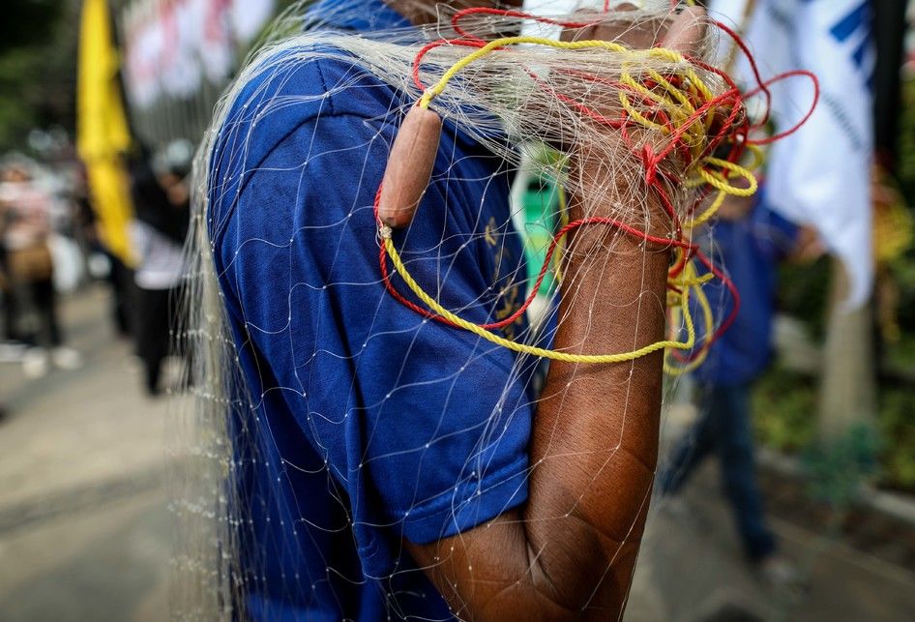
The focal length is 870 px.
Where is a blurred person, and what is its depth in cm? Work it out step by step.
Position in the image: (740, 370)
Opposite edges: (760, 195), (763, 576)
Size in the image = √((763 − 760)² + (576 − 195)²) = 381 px
Actual size ≈ 145.0 cm
Distance from the camera = focal length × actual size / size in the image = 870 × 145.0 / 381 = 331.1 cm
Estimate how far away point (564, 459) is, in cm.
106.8
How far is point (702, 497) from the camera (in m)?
3.969
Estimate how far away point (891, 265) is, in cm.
380.7
